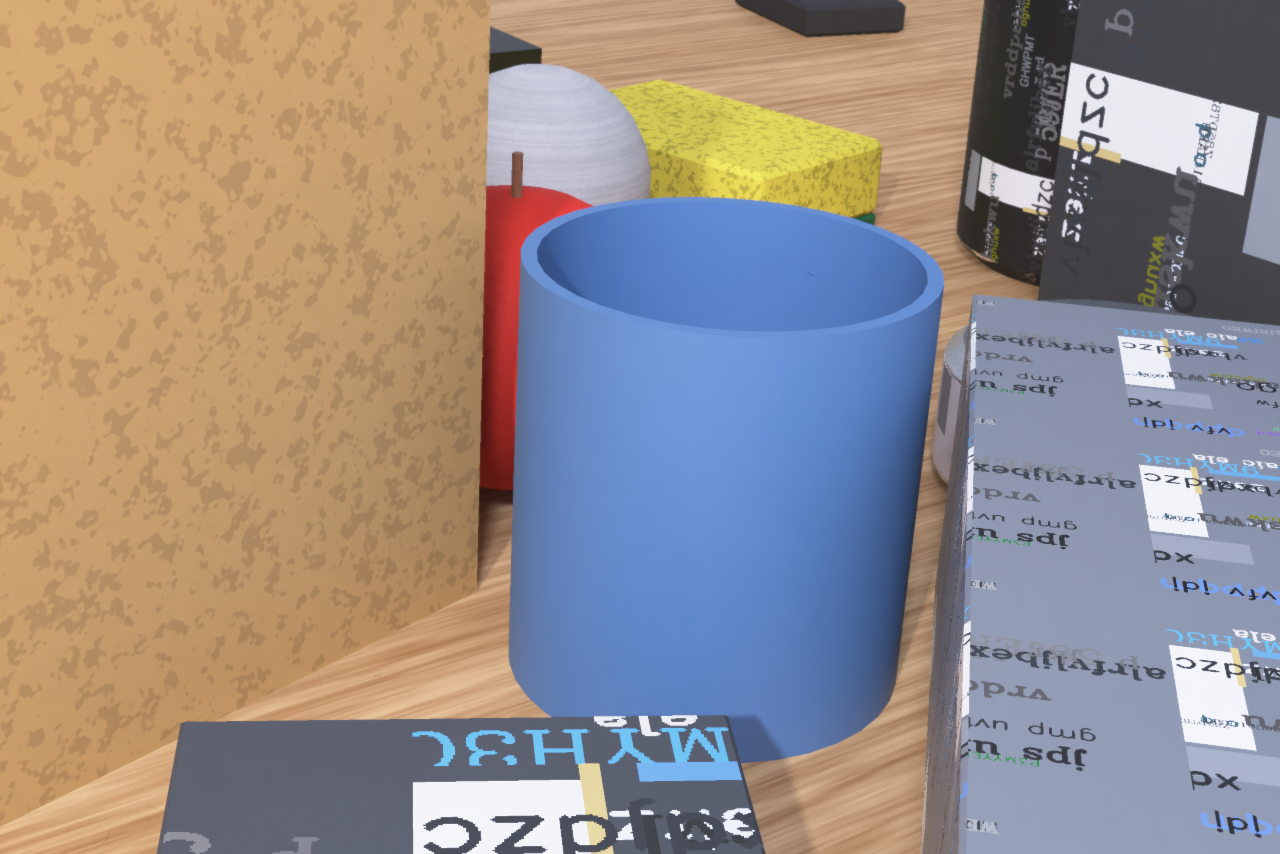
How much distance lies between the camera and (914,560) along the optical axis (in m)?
0.452

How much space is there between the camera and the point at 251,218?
1.135ft

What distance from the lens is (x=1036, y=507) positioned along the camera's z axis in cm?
31.9

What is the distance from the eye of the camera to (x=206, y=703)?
1.223 feet

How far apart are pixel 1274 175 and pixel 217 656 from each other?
29.3 cm

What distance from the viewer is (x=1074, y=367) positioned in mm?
376

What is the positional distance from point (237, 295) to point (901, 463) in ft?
0.402

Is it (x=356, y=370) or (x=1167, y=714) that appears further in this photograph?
(x=356, y=370)

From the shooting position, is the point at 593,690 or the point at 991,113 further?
the point at 991,113

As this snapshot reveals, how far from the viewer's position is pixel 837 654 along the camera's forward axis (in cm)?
37.1

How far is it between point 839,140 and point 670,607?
0.328 metres

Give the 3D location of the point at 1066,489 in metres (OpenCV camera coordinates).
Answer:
(0.069, 0.010, 0.326)

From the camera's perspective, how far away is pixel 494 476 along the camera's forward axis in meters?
0.452

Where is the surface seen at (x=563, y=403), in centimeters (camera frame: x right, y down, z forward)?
(-1.4, -0.4, 35.7)

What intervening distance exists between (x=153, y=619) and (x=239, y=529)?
2.3 centimetres

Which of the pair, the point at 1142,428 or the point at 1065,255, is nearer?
the point at 1142,428

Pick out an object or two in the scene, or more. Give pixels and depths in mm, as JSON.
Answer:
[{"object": "mug", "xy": [718, 465], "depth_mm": 347}]

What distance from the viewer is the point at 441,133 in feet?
1.236
